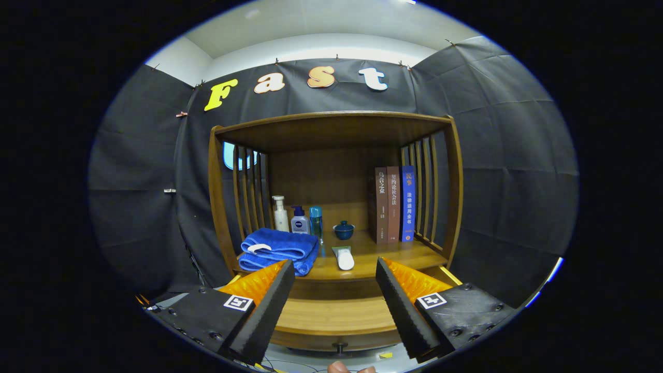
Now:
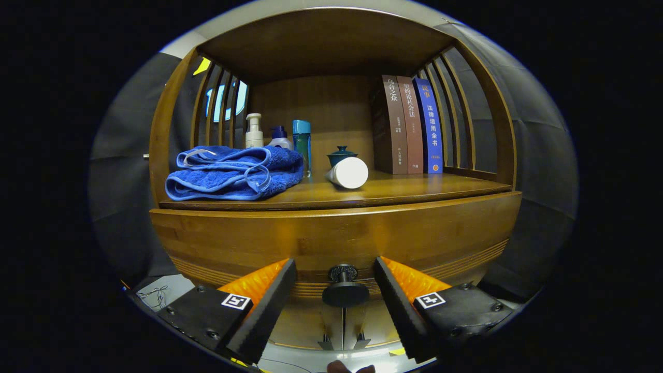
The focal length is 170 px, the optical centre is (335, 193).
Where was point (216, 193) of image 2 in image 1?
hidden
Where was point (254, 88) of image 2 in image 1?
[271, 156]
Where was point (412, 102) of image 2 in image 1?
[396, 191]
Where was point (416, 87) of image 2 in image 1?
[401, 176]
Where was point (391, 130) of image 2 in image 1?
[377, 215]
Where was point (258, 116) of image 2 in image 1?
[282, 199]
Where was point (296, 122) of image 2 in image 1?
[312, 209]
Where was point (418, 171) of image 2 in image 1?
[394, 242]
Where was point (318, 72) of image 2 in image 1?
[325, 148]
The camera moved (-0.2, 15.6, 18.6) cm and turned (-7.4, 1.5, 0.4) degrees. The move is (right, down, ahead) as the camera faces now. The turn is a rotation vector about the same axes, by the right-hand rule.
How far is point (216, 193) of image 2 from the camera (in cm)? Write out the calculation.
Match in image 1: hidden, so can't triangulate
Estimated depth ≈ 15.4 cm
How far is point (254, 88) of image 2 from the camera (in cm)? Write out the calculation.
Match in image 1: (271, 156)
Lens distortion: too large to triangulate
Estimated depth ≈ 39.9 cm
